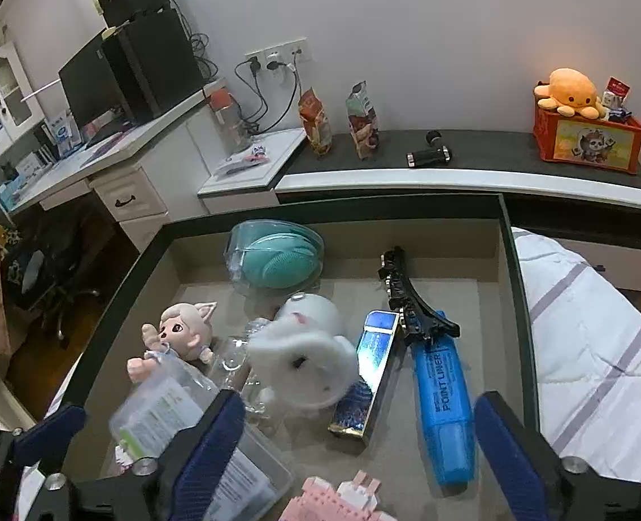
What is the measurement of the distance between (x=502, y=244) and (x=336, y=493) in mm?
169

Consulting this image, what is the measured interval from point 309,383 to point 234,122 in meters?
1.255

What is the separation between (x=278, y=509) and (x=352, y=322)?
0.419ft

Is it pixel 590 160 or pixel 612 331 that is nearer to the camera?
pixel 612 331

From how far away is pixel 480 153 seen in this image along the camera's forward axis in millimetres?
925

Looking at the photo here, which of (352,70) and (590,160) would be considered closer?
(590,160)

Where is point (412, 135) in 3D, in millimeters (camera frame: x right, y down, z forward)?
(297, -426, 1092)

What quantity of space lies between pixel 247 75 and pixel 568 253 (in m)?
1.276

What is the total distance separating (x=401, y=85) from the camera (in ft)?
3.424

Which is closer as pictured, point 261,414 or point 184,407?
point 184,407

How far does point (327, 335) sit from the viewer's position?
166mm

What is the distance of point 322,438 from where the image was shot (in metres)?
0.174

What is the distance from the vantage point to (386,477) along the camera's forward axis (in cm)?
15.0

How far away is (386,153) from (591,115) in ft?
2.076

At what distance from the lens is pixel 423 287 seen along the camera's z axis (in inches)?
9.17

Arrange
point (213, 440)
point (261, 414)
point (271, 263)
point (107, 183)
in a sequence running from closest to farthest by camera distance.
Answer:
point (213, 440) < point (261, 414) < point (271, 263) < point (107, 183)

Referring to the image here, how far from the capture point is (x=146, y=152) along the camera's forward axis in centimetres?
94.8

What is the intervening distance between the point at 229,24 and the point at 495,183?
1.069 meters

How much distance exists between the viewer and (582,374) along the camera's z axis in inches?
5.95

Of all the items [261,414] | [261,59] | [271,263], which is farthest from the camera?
[261,59]

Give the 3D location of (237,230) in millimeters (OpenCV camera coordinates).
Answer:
(-60, -22, 249)

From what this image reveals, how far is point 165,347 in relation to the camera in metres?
0.208

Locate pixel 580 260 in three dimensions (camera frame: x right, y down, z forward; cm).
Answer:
(19.8, -0.7, 21.4)
